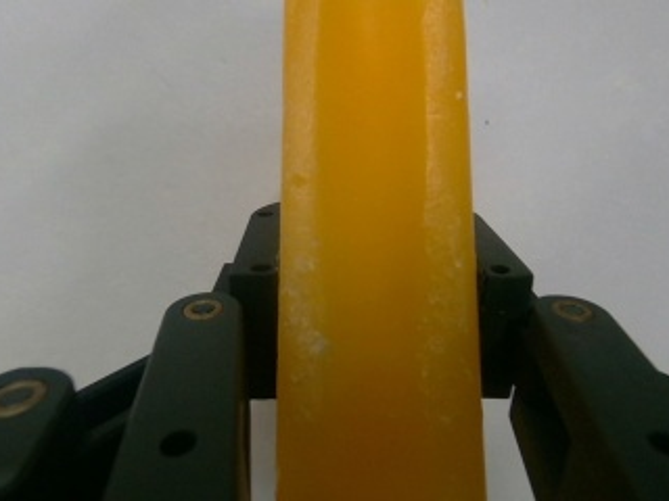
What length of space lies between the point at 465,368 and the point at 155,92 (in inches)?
5.06

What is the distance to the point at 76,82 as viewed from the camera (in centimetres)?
14.3

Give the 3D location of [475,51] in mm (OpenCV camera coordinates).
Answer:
(49, -69, 157)

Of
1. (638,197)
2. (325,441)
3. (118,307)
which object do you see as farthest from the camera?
(638,197)

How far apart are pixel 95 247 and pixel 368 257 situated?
100mm

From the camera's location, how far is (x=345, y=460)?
68 mm

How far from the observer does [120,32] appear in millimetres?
147

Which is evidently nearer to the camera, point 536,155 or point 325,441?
point 325,441

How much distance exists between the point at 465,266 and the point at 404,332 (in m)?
0.015

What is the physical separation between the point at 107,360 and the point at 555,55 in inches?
7.03

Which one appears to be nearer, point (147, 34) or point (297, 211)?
point (297, 211)

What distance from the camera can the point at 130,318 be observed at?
13.4 centimetres

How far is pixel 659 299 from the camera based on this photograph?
0.151m

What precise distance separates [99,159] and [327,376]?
111 millimetres

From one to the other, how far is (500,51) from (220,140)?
101 millimetres

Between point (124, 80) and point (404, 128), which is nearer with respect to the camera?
point (404, 128)

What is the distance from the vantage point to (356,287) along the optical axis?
2.87 inches

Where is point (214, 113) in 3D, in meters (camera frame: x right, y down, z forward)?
(-0.039, -0.044, 0.146)

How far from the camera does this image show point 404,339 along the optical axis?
7.1cm

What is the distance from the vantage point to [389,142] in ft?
0.251

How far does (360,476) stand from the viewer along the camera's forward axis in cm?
6.8

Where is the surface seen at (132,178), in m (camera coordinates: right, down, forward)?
(-0.063, -0.023, 0.140)

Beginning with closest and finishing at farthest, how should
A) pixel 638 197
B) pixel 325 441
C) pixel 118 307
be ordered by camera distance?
pixel 325 441
pixel 118 307
pixel 638 197
